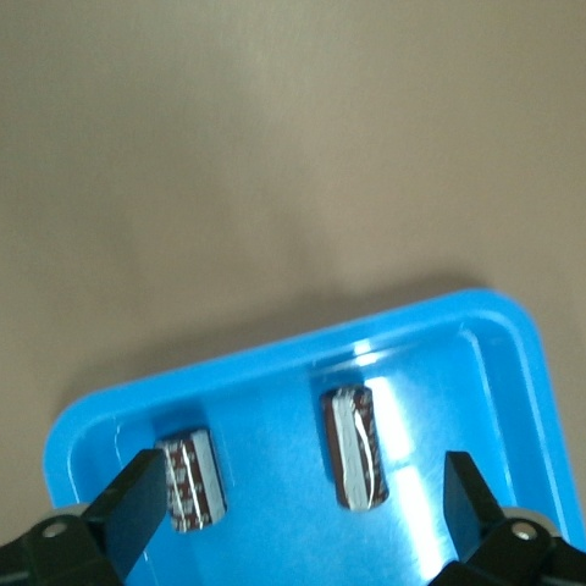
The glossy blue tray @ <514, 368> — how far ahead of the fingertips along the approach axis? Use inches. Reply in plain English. Roughly 3.7 inches.
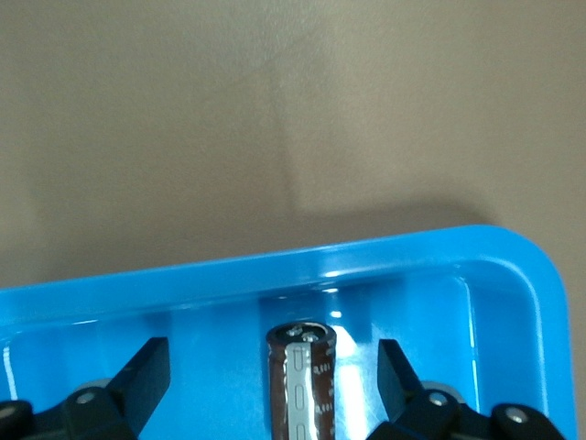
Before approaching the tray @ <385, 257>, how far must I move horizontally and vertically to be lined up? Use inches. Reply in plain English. Translate 1.7 inches right and 2.1 inches up.
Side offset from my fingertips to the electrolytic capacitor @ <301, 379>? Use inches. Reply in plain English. Around 0.5 inches right.
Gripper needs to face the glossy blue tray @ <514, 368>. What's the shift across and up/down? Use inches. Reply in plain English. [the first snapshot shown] Shift it 4.2 inches right and 0.6 inches up.
